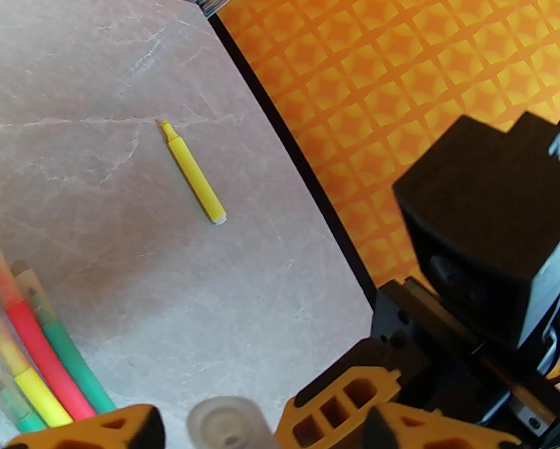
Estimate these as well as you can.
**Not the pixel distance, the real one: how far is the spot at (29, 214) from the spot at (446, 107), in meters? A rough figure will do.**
0.60 m

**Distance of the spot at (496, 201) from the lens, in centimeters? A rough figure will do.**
8 cm

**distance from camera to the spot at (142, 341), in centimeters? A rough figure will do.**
27 cm

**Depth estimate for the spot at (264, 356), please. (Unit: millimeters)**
379 mm

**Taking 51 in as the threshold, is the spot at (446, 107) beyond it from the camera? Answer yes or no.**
no

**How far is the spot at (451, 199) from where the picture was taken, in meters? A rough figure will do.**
0.08 m

